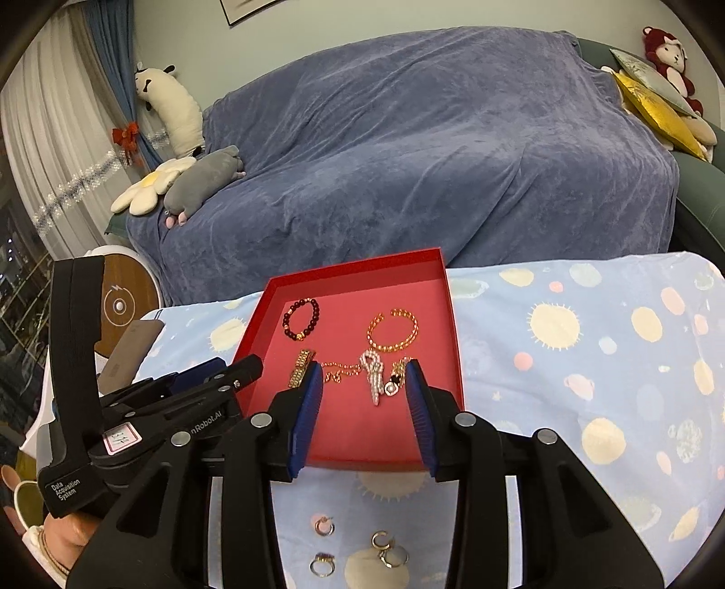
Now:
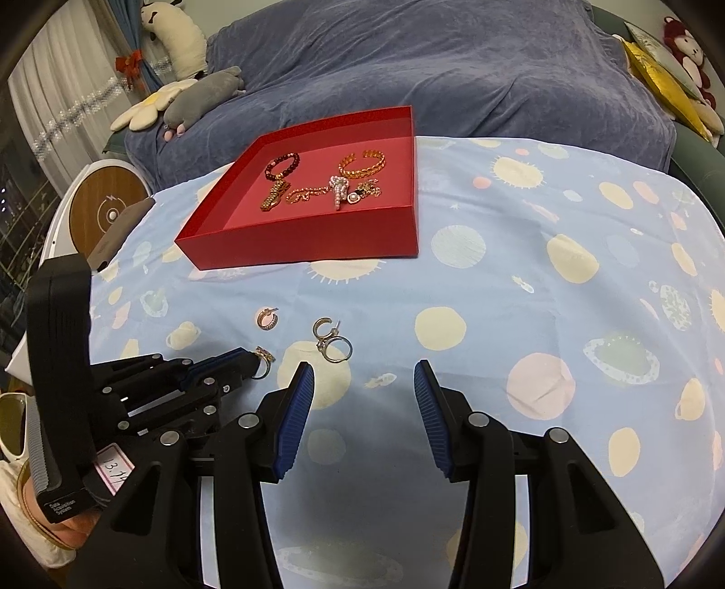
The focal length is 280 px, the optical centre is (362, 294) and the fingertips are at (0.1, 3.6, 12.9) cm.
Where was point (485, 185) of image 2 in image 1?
[526, 365]
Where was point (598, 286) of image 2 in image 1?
[623, 468]
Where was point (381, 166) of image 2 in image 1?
[415, 336]
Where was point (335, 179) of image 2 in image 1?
[367, 360]
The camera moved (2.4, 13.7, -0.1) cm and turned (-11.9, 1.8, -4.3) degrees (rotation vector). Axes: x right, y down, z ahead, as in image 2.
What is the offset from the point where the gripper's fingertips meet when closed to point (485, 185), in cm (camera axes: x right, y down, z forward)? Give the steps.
In image 1: (526, 365)
Lens distortion: too large to triangulate
Estimated depth ~ 24.7 cm
Right of the camera ~ 12.3 cm
Down from the camera ~ -10.9 cm
From the fingertips = (right, down, depth) - fingertips = (12.3, -10.9, 24.7) - (0.1, 3.6, 12.9) = (12.2, -14.5, 11.8) cm
Is that point where the fingertips would close? no
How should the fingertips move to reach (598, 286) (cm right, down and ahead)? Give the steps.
In image 1: (623, 468)
Lens distortion: too large to triangulate
Estimated depth ~ 16.0 cm
Right of the camera ~ 18.4 cm
Down from the camera ~ -0.6 cm
From the fingertips = (right, down, depth) - fingertips = (18.4, -0.6, 16.0) - (0.1, 3.6, 12.9) = (18.3, -4.2, 3.1) cm
Is that point where the fingertips would close? no
